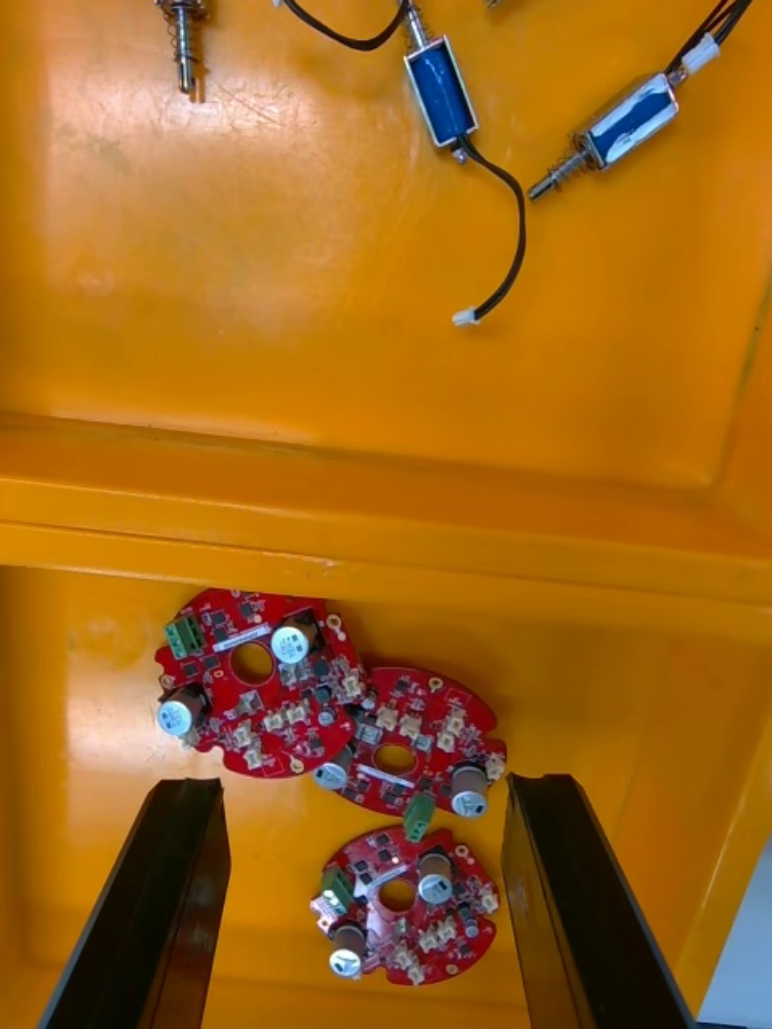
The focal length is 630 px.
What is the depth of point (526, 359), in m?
0.246
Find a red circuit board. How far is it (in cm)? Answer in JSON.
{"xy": [290, 701], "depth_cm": 27.1}
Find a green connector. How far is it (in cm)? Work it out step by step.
Pixel: (418, 812)
Opposite edges: (409, 841), (425, 792)
Span in the image = √((425 − 409)² + (841 − 792)²) = 52 px
Physical span ≈ 2.3 cm
Depth = focal length × physical span ÷ span in the image = 630 × 2.3 ÷ 52 = 27.9 cm
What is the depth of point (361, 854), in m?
0.316
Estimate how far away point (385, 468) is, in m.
0.247
